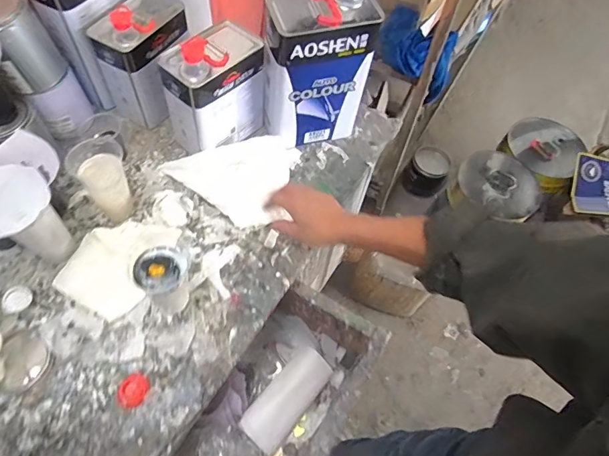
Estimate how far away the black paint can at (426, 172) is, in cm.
171.0
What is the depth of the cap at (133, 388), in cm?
60.2
